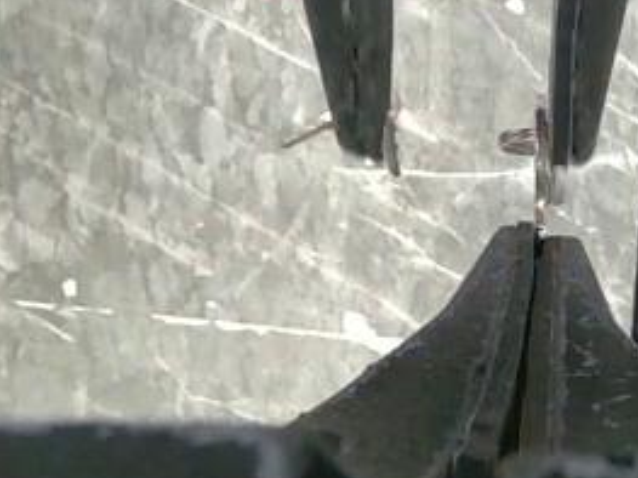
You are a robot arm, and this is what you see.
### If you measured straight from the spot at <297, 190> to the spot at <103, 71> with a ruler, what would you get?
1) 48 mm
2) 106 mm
2)

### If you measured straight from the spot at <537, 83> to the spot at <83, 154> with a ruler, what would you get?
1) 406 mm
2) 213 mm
2)

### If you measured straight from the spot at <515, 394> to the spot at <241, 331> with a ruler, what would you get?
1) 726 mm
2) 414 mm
2)

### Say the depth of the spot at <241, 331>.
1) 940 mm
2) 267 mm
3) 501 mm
3)

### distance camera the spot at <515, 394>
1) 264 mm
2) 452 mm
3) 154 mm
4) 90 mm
4)

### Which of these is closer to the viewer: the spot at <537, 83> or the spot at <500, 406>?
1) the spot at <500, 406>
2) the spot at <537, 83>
1)

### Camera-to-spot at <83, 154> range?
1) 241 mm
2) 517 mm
2)

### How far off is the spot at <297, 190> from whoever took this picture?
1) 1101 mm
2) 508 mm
2)

